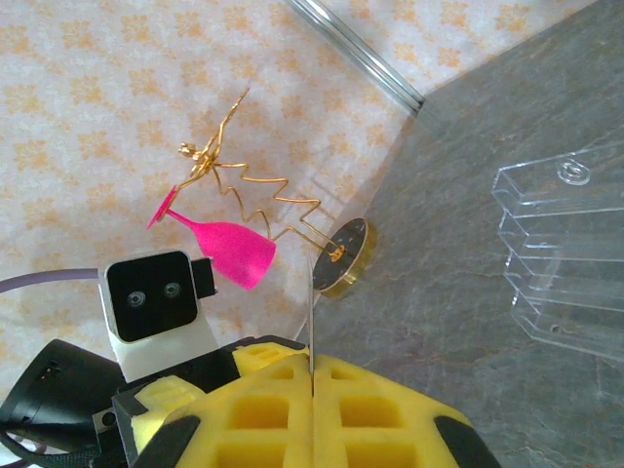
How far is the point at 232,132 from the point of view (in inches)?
29.04

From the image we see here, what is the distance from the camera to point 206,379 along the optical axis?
19.3cm

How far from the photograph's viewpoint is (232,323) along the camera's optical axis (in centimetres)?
72.8

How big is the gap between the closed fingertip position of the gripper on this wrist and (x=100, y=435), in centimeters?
14.2

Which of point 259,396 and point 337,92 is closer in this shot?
point 259,396

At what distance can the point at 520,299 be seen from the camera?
1.112 ft

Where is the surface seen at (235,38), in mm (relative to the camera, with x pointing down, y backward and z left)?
(-377, -742, 158)

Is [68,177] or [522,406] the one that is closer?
[522,406]

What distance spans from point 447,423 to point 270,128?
2.472 ft

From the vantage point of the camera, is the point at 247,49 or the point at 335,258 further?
the point at 247,49

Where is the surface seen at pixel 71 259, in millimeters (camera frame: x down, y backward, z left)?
(48, -630, 407)

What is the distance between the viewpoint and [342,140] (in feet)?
2.717

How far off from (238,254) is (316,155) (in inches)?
13.53

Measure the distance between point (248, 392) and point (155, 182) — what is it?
680mm

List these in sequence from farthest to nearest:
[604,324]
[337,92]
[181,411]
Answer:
[337,92] → [604,324] → [181,411]

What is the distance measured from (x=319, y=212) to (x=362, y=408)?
2.415ft

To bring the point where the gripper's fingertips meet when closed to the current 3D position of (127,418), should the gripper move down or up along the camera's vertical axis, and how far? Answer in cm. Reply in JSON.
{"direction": "down", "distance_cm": 3.3}

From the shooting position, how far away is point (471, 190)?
49.4 centimetres

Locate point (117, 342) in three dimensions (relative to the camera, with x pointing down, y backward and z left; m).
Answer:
(0.055, -0.186, 0.098)

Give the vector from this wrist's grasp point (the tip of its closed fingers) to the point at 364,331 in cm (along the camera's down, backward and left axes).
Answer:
(10.1, -42.1, -6.5)

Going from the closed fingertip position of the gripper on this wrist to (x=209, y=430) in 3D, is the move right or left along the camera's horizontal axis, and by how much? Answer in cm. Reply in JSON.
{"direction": "left", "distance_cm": 1.7}

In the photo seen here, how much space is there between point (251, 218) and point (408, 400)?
0.691 metres

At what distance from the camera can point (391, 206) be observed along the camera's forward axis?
659 mm

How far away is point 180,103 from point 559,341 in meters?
0.681

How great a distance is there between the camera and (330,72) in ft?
2.683

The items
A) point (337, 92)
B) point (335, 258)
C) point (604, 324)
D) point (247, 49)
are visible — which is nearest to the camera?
point (604, 324)

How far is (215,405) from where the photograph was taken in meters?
0.067
